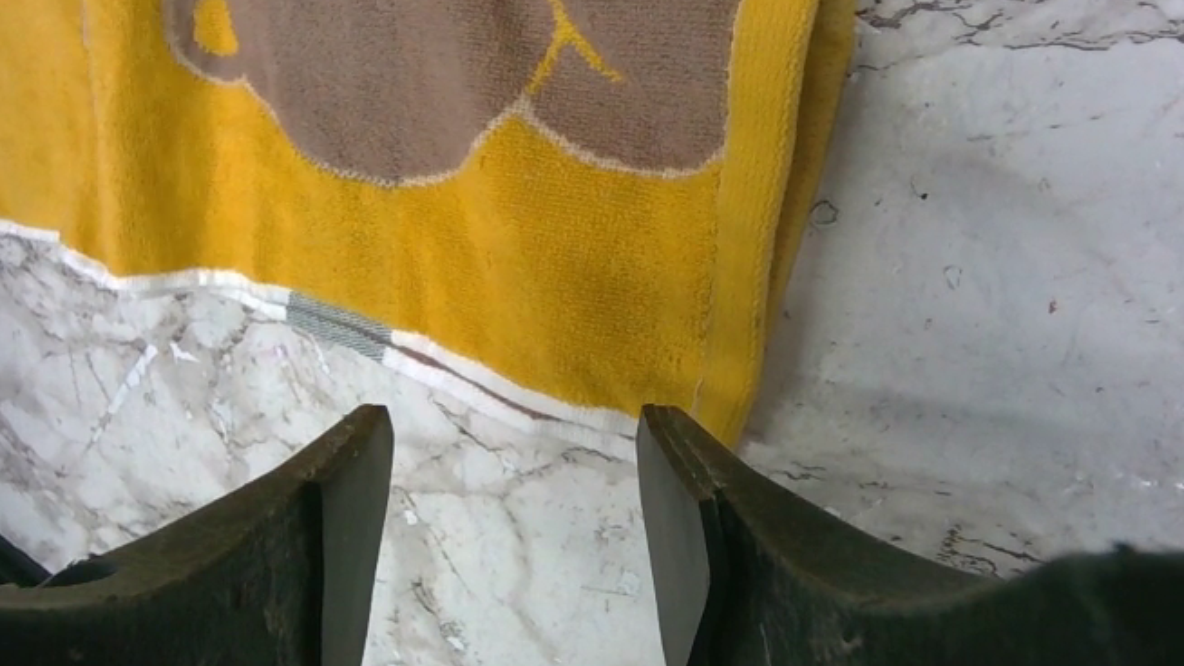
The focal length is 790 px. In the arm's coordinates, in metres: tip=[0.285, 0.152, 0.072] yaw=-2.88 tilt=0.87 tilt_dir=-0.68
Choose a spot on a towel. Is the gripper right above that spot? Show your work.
Towel: pixel (437, 122)
Spot straight below the gripper: (638, 363)
Offset right in the image ≈ -0.058 m
Offset up in the image ≈ 0.058 m
Image right, in the arm's axes = (cos(yaw), sin(yaw)) = (cos(-2.88), sin(-2.88)) = (-0.966, -0.259)
Image up, in the arm's axes = (-sin(yaw), cos(yaw)) = (0.259, -0.966)
Move = offset right × image right + offset up × image up = -0.058 × (-0.966, -0.259) + 0.058 × (0.259, -0.966) = (0.071, -0.041) m
Target = tip + move = (0.285, 0.152) + (0.071, -0.041) = (0.356, 0.111) m
Length of the move = √(0.071² + (-0.041)²) = 0.082 m
Lined up (within 0.02 m)? 0.082 ≥ 0.02, so no
